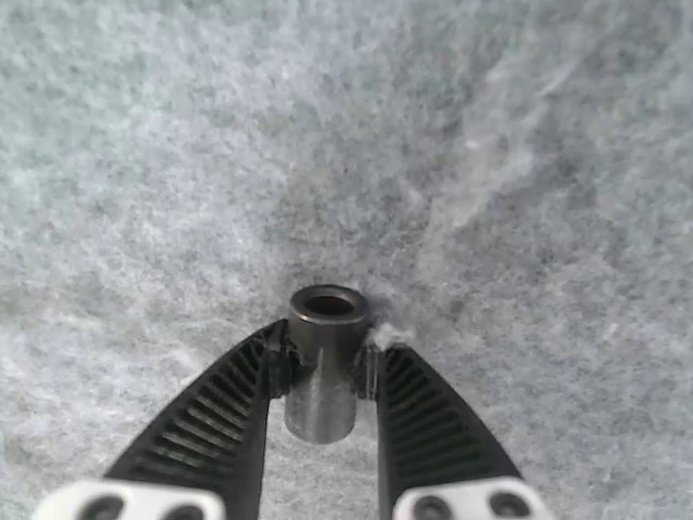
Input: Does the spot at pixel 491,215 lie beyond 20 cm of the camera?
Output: nope
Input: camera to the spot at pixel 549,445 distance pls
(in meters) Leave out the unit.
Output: 0.135
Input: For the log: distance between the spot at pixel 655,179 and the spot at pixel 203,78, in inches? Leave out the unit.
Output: 3.8
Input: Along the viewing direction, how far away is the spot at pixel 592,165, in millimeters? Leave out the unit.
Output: 104
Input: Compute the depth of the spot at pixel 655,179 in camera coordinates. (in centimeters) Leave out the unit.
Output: 10.5
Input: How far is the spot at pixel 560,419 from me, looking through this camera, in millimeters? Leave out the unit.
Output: 131
